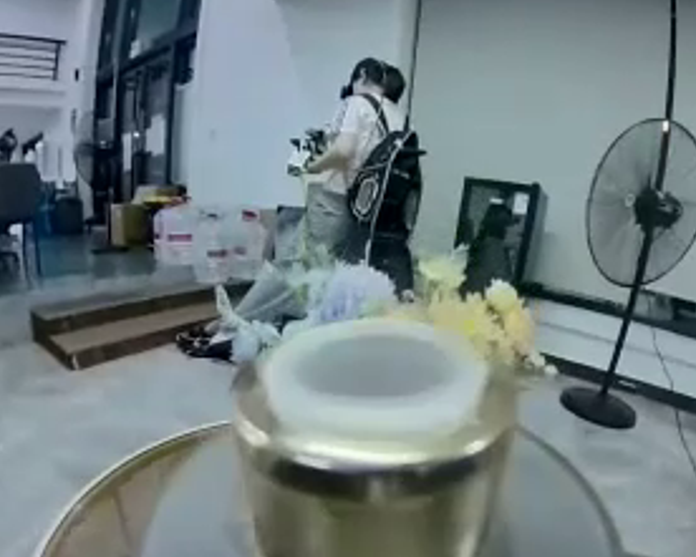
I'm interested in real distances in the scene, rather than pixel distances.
How far is it from point column 36, row 414 over to point column 132, row 298?
Answer:
110 centimeters
How far is it from point column 407, row 41 over to point column 379, row 197?
Answer:
177 centimeters
How far is it from point column 467, row 91 over to point column 480, row 195?
Answer:
111 centimeters
Compared with point column 268, row 84, is point column 379, row 197 closer to the camera?
Answer:
yes
What depth does the camera see point column 132, row 298 at?
Answer:
225 centimeters
What's the depth to point column 407, row 41?
Answer:
269 centimeters
Going by depth from the camera, is point column 36, row 414 the nearer one relative to point column 480, row 195?
Answer:
yes
600 centimeters: is point column 467, row 91 farther than that from the camera?
Answer:
no
